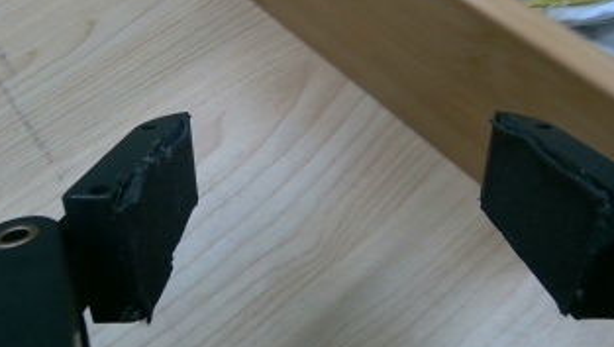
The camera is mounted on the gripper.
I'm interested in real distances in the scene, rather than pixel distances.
* **measured distance the spot at column 132, row 197 to the spot at column 285, row 246:** 0.102 meters.
* **measured distance the spot at column 477, row 185 to the spot at column 550, row 189:** 0.112 meters.
* **measured distance the spot at column 593, row 116 to the spot at column 271, row 167:** 0.117 meters.
